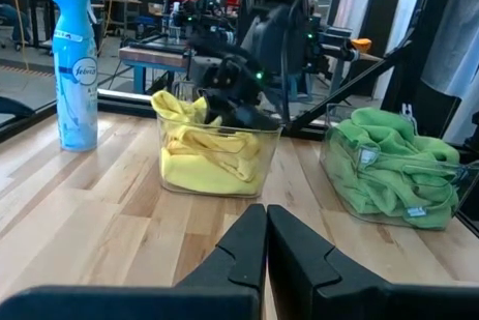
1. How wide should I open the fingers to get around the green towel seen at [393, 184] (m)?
0.187
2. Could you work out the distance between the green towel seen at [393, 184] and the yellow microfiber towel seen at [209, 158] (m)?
0.261
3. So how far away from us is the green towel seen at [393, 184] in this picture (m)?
0.471
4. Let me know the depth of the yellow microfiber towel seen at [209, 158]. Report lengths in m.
0.438
